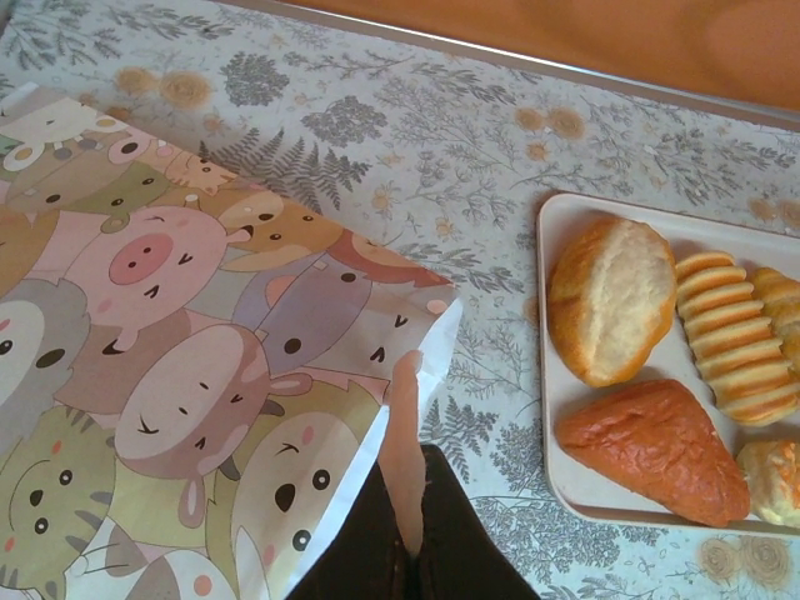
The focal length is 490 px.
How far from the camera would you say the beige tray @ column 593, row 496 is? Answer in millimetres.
Maybe 348 millimetres.
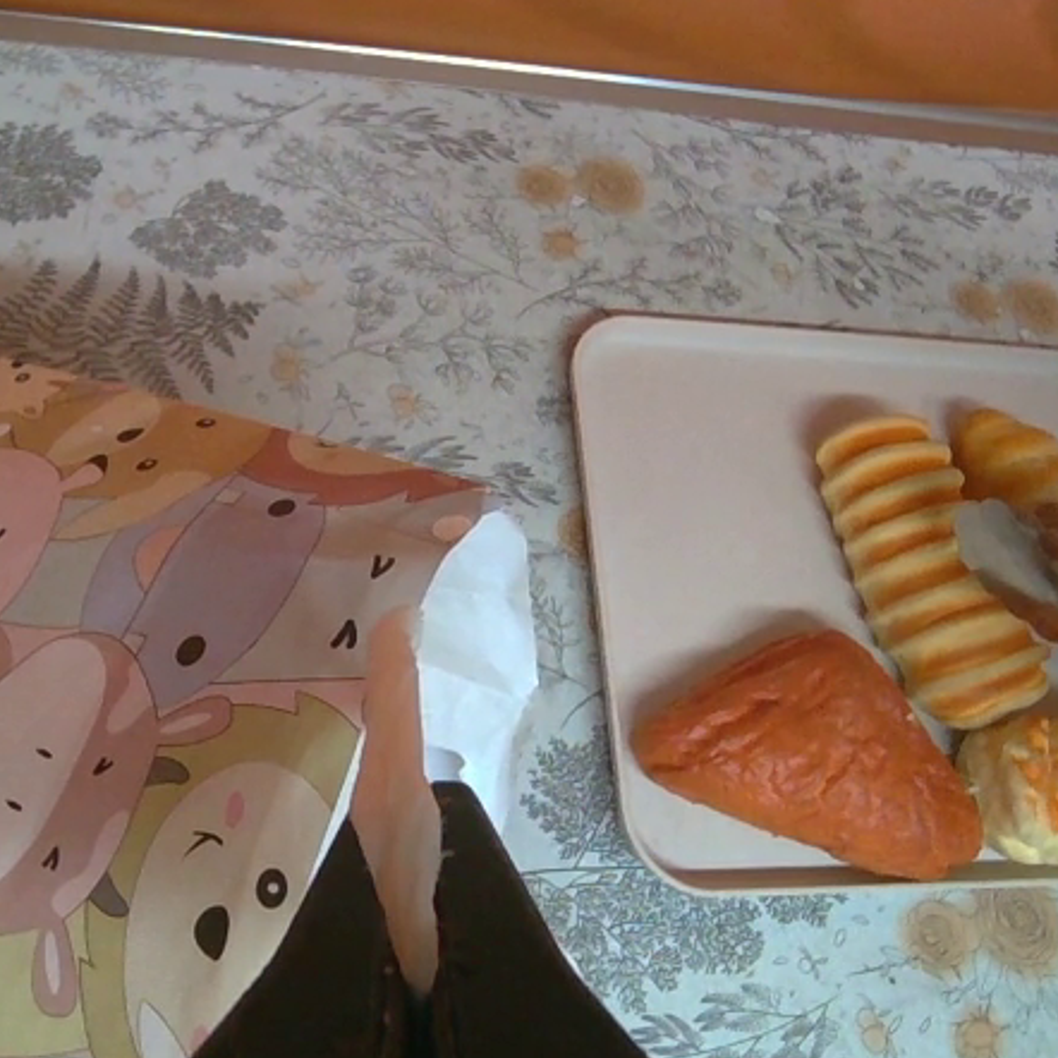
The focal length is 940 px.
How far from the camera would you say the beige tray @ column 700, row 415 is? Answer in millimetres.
Maybe 464 millimetres.
